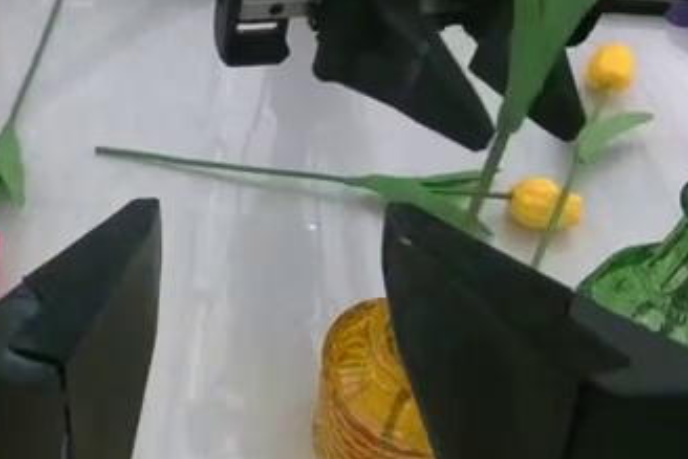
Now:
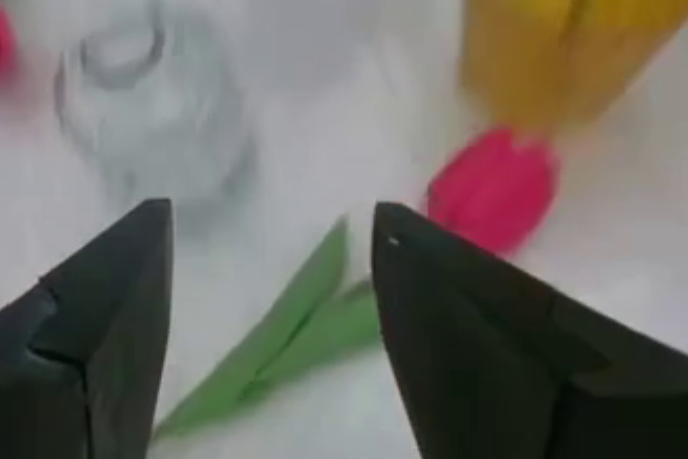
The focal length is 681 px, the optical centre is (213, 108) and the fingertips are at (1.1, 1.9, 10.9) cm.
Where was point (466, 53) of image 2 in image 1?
[316, 422]
